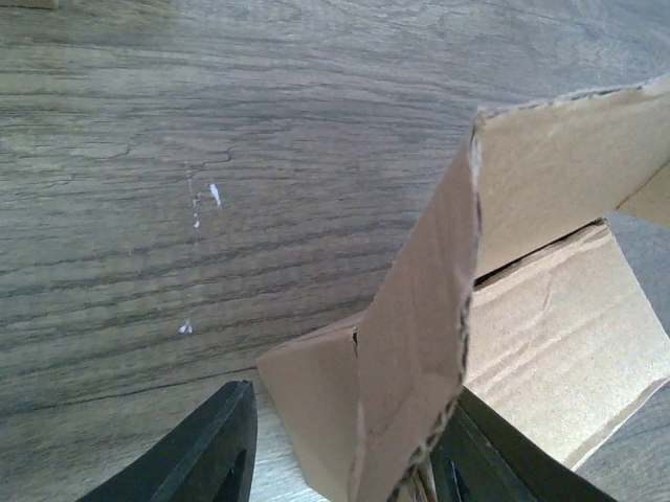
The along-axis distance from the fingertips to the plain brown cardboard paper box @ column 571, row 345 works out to 2.4 cm.
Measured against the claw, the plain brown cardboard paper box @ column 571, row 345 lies right.
